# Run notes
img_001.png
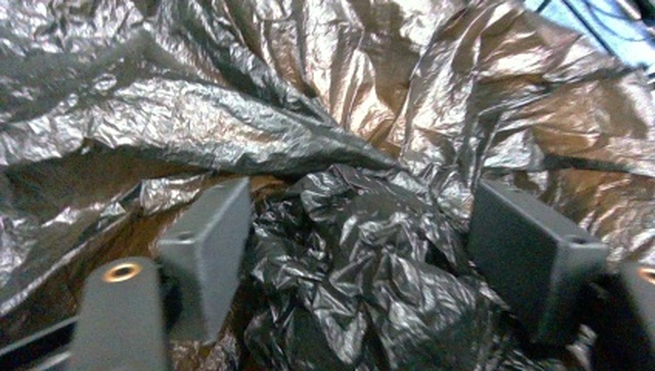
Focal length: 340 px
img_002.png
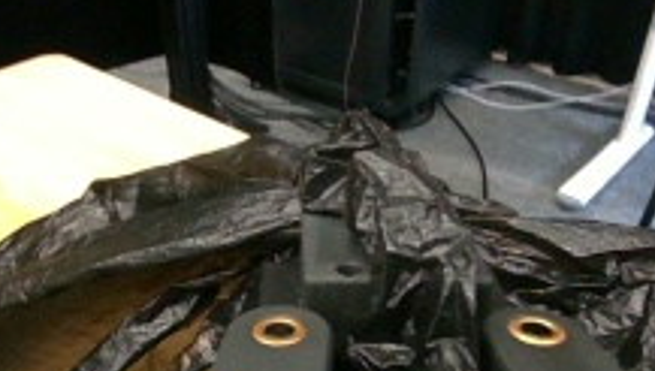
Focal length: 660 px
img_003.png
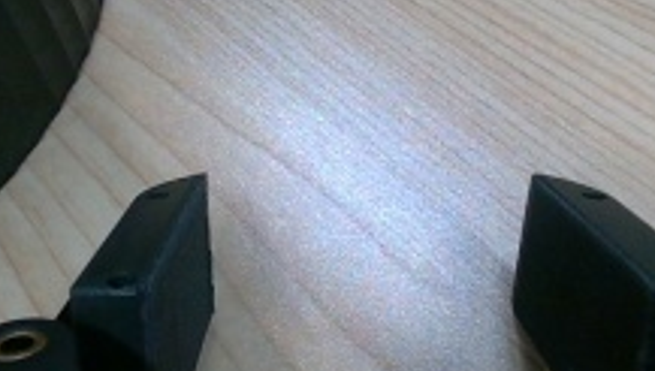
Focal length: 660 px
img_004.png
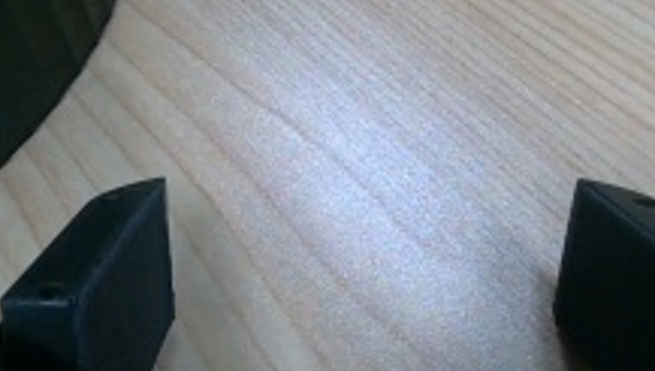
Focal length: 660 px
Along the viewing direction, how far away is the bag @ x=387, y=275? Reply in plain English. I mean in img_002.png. In camera coordinates, the bag @ x=387, y=275 has a depth of 85 millimetres.
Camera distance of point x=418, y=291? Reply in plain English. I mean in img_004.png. The camera is separated from point x=418, y=291 by 110 millimetres.
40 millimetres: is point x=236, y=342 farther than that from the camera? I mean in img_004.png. yes
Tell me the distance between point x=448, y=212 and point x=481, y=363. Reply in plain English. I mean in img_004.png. Point x=481, y=363 lies at a distance from point x=448, y=212 of about 27 millimetres.
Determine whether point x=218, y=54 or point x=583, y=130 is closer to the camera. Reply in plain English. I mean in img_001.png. The nearer to the camera, of point x=218, y=54 and point x=583, y=130, is point x=218, y=54.
